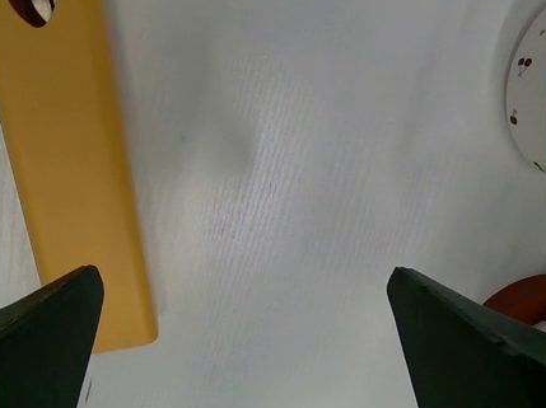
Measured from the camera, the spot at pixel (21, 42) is 20.0 cm away.
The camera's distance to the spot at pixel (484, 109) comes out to 28.1 cm.
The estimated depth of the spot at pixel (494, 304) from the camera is 31.8 cm.
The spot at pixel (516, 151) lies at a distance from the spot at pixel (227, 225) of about 17.3 cm.
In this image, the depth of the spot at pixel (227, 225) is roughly 26.8 cm.
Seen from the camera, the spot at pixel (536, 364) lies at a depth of 7.9 cm.
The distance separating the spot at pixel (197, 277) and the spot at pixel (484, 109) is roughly 18.5 cm.
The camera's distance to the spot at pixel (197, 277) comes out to 27.3 cm.
